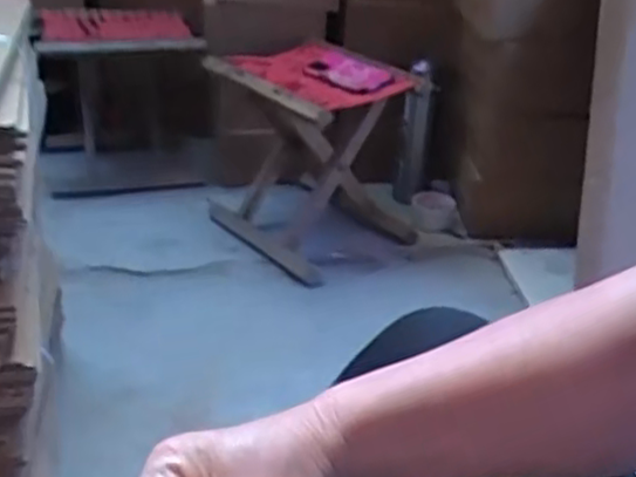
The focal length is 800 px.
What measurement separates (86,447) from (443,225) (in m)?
0.84

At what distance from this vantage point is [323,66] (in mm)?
1501

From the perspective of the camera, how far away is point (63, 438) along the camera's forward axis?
1.03 meters

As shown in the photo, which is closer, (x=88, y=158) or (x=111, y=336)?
(x=111, y=336)

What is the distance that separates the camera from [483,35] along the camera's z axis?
1.31 metres

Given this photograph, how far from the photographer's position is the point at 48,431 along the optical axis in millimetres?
980

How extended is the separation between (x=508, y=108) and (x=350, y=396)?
3.608 feet

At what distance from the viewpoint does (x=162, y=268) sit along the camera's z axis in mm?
1468

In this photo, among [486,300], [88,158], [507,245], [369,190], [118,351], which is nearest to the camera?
[118,351]

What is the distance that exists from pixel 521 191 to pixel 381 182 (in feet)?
1.06

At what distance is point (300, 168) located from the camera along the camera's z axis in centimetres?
167.4

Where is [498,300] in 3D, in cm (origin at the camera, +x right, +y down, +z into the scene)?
(31.2, 10.7, 137.8)

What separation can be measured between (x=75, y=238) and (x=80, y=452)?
1.974 ft

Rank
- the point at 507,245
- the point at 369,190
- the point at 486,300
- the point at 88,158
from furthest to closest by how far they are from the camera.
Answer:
the point at 88,158 > the point at 369,190 > the point at 507,245 > the point at 486,300

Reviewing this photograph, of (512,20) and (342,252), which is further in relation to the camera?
(342,252)

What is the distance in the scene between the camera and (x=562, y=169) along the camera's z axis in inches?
58.93

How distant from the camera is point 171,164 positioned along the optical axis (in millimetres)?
1982

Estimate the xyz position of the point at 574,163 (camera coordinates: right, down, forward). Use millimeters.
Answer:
(478, -139, 1496)

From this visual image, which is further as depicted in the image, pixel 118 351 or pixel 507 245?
pixel 507 245

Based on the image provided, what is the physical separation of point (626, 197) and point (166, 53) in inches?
41.06

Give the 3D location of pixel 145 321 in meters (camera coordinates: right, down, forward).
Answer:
(-0.283, 0.137, 1.317)

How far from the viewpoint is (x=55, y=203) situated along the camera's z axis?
1.70 meters

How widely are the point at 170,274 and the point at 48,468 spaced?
1.768 ft
